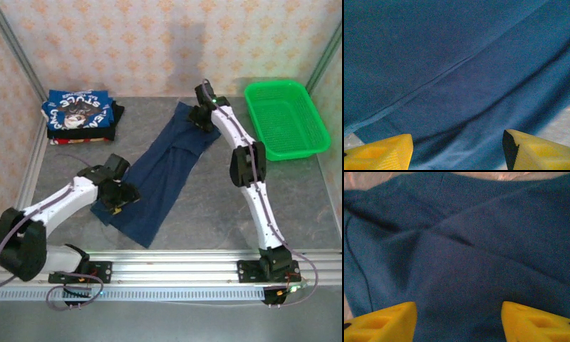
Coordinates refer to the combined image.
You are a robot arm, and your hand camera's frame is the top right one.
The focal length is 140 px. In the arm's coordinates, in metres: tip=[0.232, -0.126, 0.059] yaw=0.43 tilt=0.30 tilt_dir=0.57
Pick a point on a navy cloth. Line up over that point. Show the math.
Navy cloth: at (449, 70)
Where the gripper would land: (441, 100)
Gap right in the picture ≈ 0.010 m
Gap up in the picture ≈ 0.029 m
Picture right, in the arm's axes = (cos(yaw), sin(yaw)) = (cos(0.43), sin(0.43)) = (0.909, 0.417)
Picture up, in the arm's axes = (-sin(yaw), cos(yaw)) = (-0.417, 0.909)
Move = gap right × picture right + gap up × picture up = 0.010 × (0.909, 0.417) + 0.029 × (-0.417, 0.909) = (-0.003, 0.031) m
New position = tip + move = (0.232, -0.126) + (-0.003, 0.031) = (0.229, -0.095) m
Length of the move = √((-0.003)² + 0.031²) = 0.031 m
Lined up already (within 0.02 m)? 0.031 ≥ 0.02, so no
